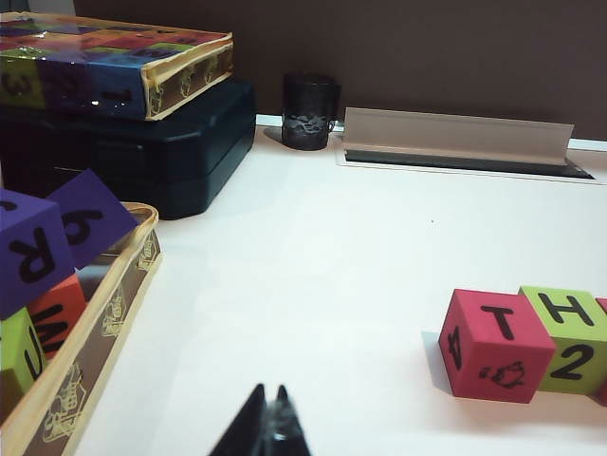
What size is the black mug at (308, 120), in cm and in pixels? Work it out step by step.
Actual size ≈ 11.2 cm
Edge pixels: (307, 149), (312, 73)
Apparent size = √((312 - 307)² + (149 - 73)²) = 76 px
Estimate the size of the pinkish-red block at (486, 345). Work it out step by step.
Actual size ≈ 7.6 cm
Edge pixels: (439, 341), (554, 351)
Apparent size = √((554 - 439)² + (351 - 341)²) = 115 px
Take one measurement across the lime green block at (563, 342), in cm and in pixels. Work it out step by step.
Actual size ≈ 6.9 cm
Edge pixels: (563, 290), (563, 391)
Apparent size = 391 - 290 = 101 px
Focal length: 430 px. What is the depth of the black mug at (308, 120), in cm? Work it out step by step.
Depth = focal length · actual size / apparent size = 430 · 11.2 / 76 = 63.4 cm
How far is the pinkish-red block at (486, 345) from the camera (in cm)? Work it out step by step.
Depth = focal length · actual size / apparent size = 430 · 7.6 / 115 = 28.4 cm
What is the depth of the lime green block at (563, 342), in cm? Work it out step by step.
Depth = focal length · actual size / apparent size = 430 · 6.9 / 101 = 29.4 cm
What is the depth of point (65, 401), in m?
0.231
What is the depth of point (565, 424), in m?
0.271
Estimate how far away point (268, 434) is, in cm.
8.6
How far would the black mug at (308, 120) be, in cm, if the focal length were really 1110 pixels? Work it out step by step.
Depth = focal length · actual size / apparent size = 1110 · 11.2 / 76 = 163.6 cm
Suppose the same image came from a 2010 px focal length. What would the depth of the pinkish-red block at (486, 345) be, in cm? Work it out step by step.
Depth = focal length · actual size / apparent size = 2010 · 7.6 / 115 = 132.8 cm
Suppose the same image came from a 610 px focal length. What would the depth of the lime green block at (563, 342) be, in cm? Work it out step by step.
Depth = focal length · actual size / apparent size = 610 · 6.9 / 101 = 41.7 cm
